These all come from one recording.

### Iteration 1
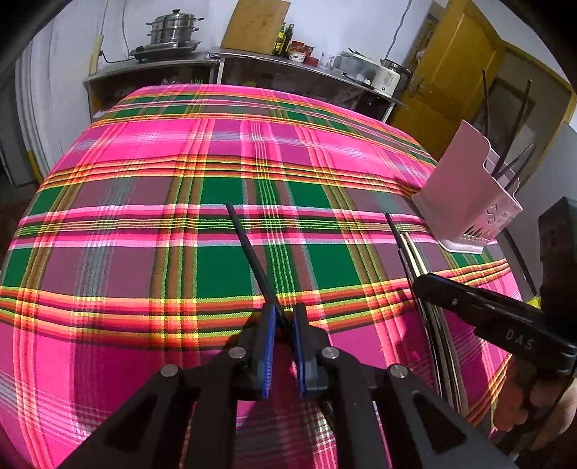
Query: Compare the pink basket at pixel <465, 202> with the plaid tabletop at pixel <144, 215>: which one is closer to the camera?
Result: The plaid tabletop.
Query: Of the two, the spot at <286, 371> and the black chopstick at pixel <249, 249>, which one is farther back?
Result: The black chopstick at pixel <249, 249>.

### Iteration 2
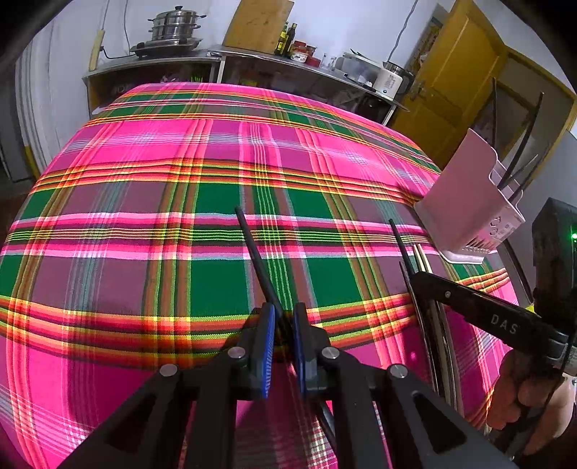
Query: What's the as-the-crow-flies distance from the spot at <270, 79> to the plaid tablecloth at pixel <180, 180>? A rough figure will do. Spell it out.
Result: One thousand three hundred eighty-two millimetres.
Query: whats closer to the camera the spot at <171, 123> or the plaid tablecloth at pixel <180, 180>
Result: The plaid tablecloth at pixel <180, 180>.
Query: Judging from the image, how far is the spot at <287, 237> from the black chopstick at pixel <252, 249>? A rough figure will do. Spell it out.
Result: Twenty-nine millimetres.
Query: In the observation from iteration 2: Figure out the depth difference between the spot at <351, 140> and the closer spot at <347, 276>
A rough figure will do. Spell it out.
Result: One hundred fifty-five millimetres.
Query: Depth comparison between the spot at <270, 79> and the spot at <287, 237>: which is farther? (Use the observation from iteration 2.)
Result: The spot at <270, 79>.
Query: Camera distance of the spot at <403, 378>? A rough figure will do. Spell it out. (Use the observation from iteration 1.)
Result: Sixty millimetres.
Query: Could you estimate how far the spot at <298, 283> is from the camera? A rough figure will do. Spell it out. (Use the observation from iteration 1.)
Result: One hundred forty-six millimetres.
